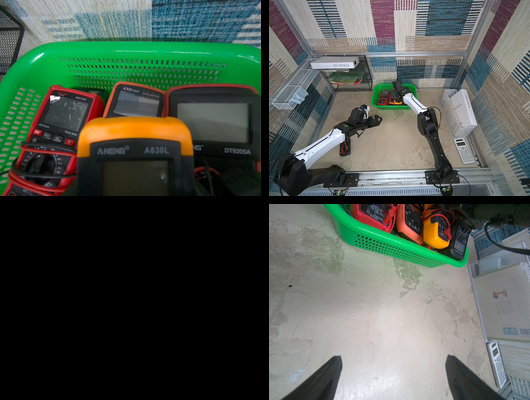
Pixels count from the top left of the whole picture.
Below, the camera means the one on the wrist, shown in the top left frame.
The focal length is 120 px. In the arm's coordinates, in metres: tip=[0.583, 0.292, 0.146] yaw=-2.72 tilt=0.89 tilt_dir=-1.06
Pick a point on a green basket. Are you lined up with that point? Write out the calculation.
Green basket: at (132, 50)
Where the gripper would land if lowered straight down: (140, 172)
Error right in the picture ≈ -0.007 m
Error up in the picture ≈ 0.141 m
Picture right, in the arm's axes = (cos(yaw), sin(yaw)) = (cos(-2.72), sin(-2.72)) = (-0.912, -0.409)
Picture up, in the arm's axes = (-sin(yaw), cos(yaw)) = (0.409, -0.912)
Move = error right * picture right + error up * picture up = -0.007 * (-0.912, -0.409) + 0.141 * (0.409, -0.912) = (0.064, -0.126) m
New position = tip + move = (0.583, 0.292) + (0.064, -0.126) = (0.647, 0.166) m
Length of the move = sqrt(0.064^2 + (-0.126)^2) = 0.141 m
Lined up (within 0.02 m)? 0.141 >= 0.02, so no
